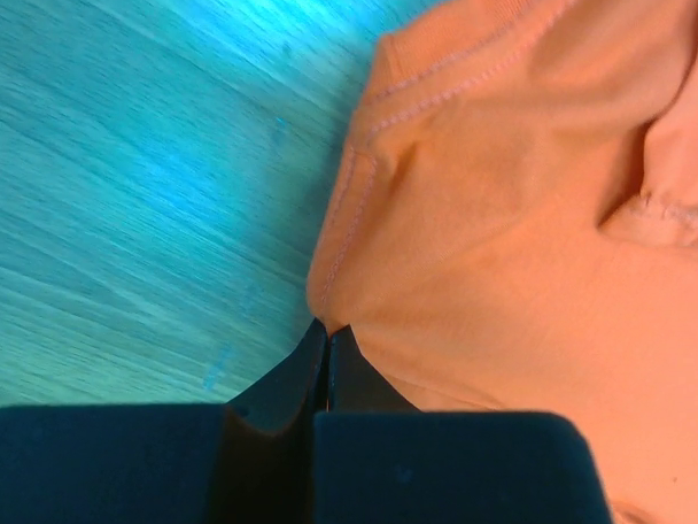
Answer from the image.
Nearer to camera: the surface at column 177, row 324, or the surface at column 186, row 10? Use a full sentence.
Checking the surface at column 177, row 324 against the surface at column 186, row 10, the one with less depth is the surface at column 186, row 10.
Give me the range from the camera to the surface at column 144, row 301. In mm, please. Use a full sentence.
The range from the camera to the surface at column 144, row 301 is 167 mm.
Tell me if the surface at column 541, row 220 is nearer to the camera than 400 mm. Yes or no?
yes
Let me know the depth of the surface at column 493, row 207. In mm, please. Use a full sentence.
The estimated depth of the surface at column 493, row 207 from the camera is 158 mm.
